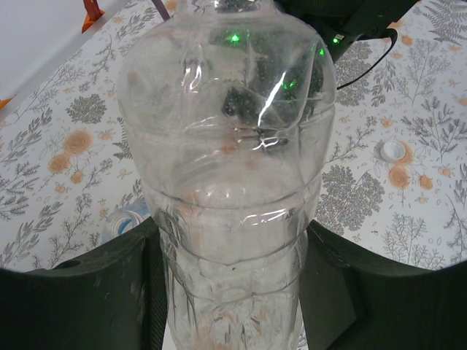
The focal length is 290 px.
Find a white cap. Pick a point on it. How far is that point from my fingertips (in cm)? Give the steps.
Where the fingertips would meet: at (233, 211), depth ≈ 14.9 cm
White cap: at (392, 149), depth ≈ 42.6 cm
Ahead = object depth - fingertip depth = 42.6 - 14.9 = 27.7 cm
Right of the fingertips ≈ 24.2 cm
Down from the fingertips ≈ -5.7 cm
Total distance = sqrt(ahead^2 + right^2 + down^2) = sqrt(27.7^2 + 24.2^2 + (-5.7)^2) = 37.2 cm
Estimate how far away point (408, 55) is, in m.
0.498
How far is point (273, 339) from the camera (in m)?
0.086
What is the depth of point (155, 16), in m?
0.532
